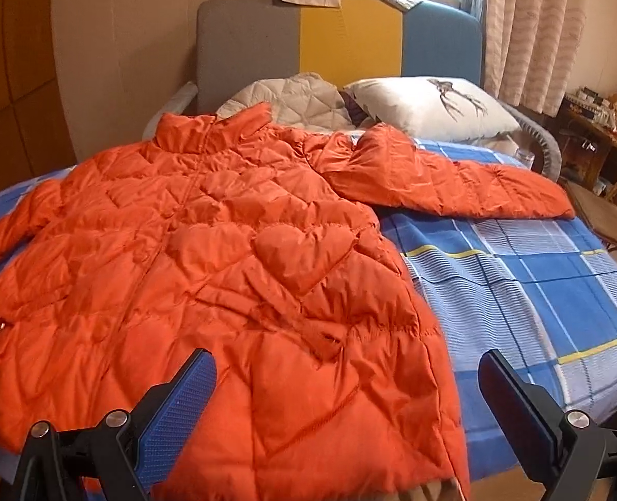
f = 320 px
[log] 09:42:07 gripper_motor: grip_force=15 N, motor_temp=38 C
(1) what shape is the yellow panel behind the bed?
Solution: it's roughly rectangular.
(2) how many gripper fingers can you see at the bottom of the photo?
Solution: two fingers
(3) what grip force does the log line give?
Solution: the log gives a grip force of 15 N.
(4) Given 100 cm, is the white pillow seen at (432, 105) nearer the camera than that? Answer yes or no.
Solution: Yes
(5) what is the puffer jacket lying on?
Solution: it's spread out on a bed with a plaid sheet.
